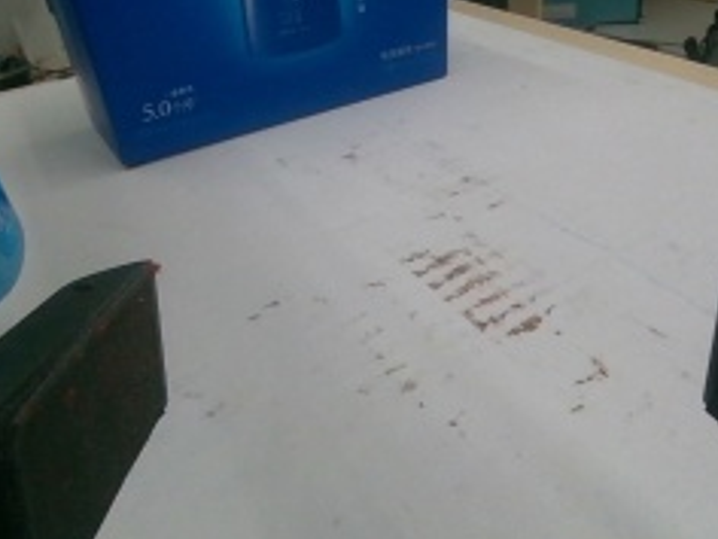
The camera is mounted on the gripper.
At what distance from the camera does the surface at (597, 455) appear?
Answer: Somewhere near 0.205 meters.
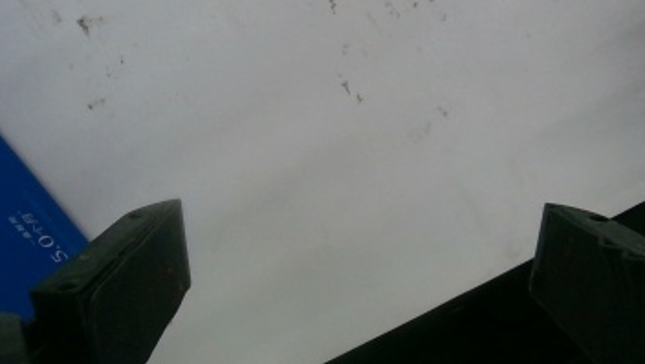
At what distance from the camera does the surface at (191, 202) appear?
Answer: Somewhere near 0.256 meters.
